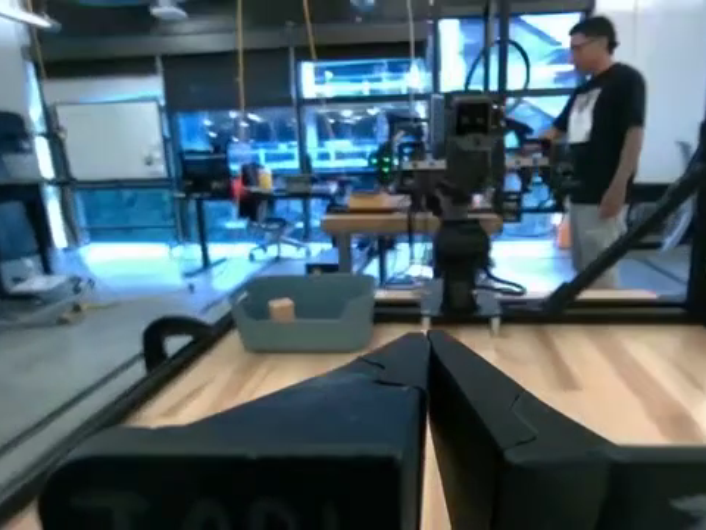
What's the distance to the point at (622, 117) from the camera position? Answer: Approx. 190.7 cm.
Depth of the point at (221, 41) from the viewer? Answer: Approx. 422.3 cm.
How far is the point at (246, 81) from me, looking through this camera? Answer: Approx. 424.9 cm.
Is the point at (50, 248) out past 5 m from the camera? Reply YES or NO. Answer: NO.
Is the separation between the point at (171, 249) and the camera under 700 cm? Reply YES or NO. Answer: YES.
